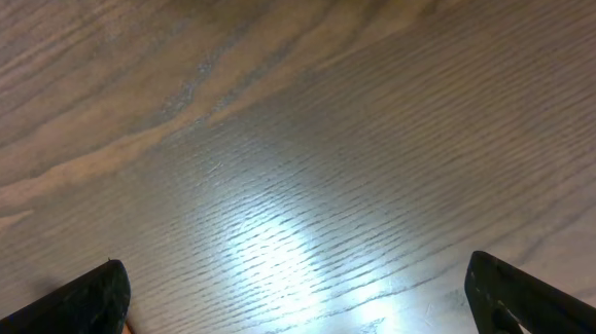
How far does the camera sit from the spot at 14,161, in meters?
0.215 meters.
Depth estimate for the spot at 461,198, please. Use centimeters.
22.0 centimeters.
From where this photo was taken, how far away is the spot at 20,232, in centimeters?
22.9 centimeters.
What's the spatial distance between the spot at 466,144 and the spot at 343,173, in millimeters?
79 millimeters.
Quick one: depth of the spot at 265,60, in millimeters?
197 millimeters.
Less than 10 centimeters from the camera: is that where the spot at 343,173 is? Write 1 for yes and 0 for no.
0
